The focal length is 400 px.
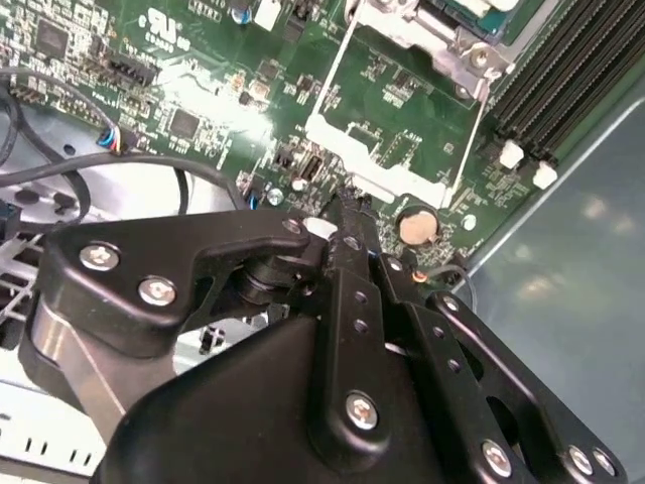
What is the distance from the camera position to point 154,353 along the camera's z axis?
68 millimetres

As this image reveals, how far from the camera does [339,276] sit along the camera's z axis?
0.320 ft

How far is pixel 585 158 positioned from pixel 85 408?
0.207m

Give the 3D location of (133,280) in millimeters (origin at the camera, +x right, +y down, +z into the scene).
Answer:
(-32, 7, 69)

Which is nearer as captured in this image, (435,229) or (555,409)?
(555,409)

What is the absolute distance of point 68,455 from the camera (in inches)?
7.16

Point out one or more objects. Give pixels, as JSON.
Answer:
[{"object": "silver window-frame cpu cover", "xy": [334, 133]}]

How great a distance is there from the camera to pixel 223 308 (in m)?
0.102

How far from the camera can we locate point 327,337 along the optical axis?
77mm

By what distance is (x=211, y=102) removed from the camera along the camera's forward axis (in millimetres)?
174

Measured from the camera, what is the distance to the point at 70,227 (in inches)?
2.85

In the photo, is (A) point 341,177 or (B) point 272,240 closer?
(B) point 272,240

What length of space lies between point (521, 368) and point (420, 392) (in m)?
0.038

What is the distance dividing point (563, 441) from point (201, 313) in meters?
0.084

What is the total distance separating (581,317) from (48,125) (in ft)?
0.993

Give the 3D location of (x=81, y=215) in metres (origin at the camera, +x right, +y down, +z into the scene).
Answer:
(-0.115, -0.012, 0.191)

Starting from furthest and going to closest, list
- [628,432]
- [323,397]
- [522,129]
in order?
[628,432] → [522,129] → [323,397]

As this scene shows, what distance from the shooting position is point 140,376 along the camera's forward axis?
65mm
